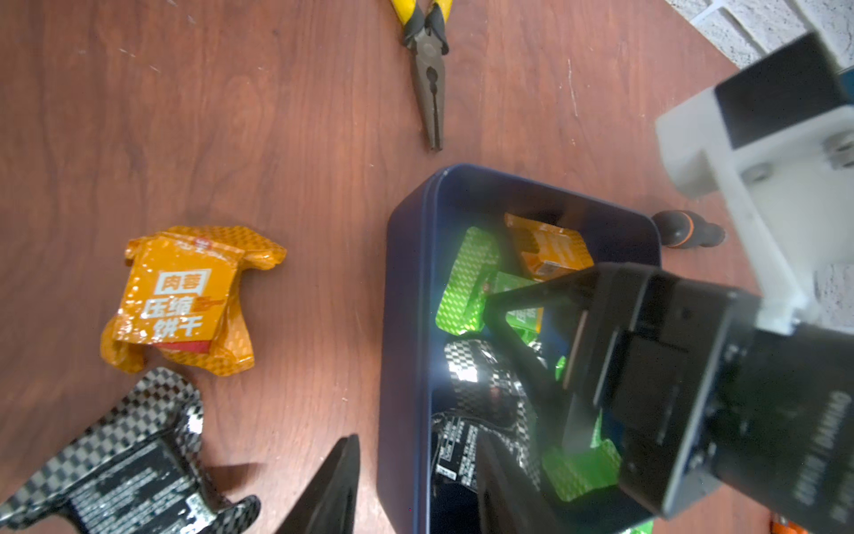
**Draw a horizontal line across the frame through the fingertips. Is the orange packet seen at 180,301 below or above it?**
In the frame, the orange packet seen at 180,301 is above the fingertips.

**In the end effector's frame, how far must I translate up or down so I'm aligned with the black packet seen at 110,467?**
Move the gripper 2.7 cm down.

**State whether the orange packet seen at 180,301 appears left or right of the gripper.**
That's left.

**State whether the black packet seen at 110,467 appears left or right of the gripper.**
That's left.

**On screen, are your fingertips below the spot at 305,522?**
No.

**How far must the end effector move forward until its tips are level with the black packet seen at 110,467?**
0.9 cm along the approach axis.

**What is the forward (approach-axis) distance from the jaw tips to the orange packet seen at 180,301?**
The orange packet seen at 180,301 is 4.1 cm ahead.

